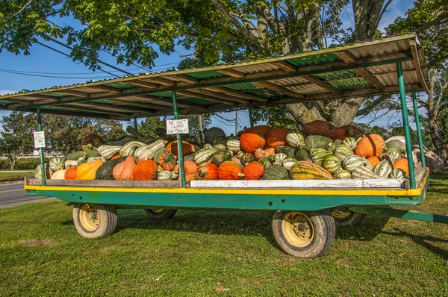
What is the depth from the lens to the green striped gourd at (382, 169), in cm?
532.4
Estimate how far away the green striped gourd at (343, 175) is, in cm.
534.8
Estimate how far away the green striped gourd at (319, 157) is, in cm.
587.3
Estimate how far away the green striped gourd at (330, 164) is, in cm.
557.0
